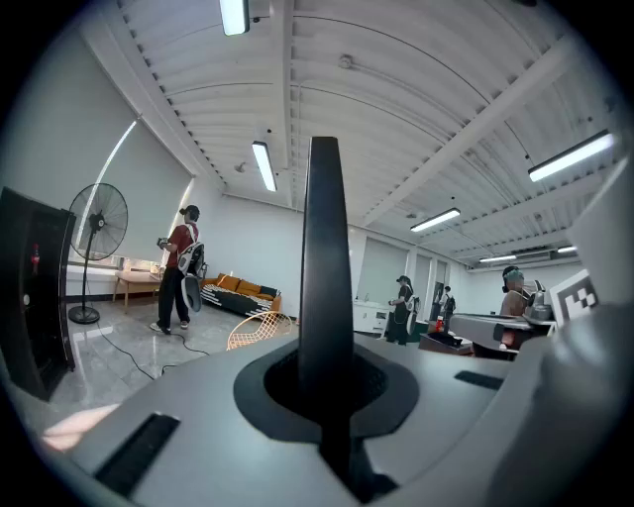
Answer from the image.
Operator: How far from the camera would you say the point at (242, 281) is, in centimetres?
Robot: approx. 328.2 cm
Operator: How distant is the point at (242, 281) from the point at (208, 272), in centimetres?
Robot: approx. 100.5 cm
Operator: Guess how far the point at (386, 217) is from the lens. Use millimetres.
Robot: approx. 3392 mm
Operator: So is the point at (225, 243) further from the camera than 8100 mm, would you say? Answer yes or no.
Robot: no
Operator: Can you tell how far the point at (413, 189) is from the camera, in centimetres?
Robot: approx. 198.8 cm
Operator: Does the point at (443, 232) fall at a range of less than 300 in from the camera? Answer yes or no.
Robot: yes
